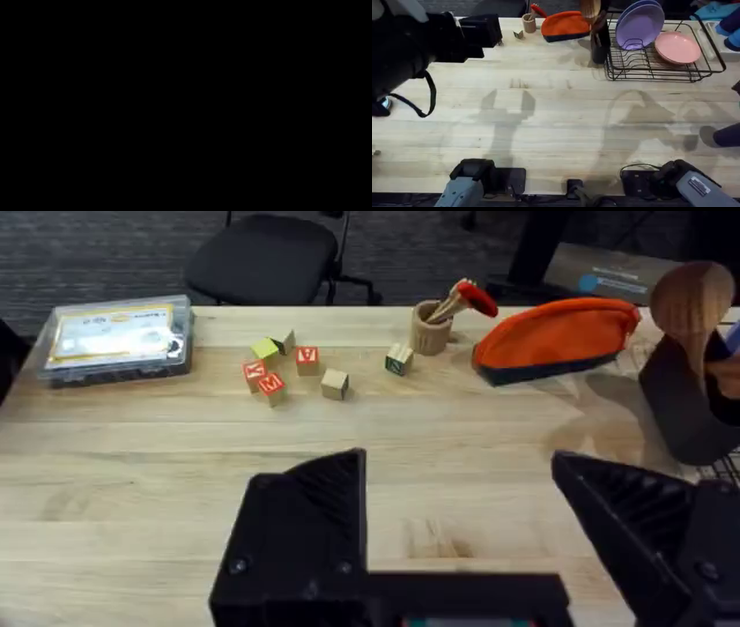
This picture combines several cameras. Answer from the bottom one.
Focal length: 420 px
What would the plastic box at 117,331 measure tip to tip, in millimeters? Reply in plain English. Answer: The estimate for the length of the plastic box at 117,331 is 223 mm.
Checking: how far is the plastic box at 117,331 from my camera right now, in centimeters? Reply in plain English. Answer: From the viewpoint of this photo, the plastic box at 117,331 is 61.5 cm away.
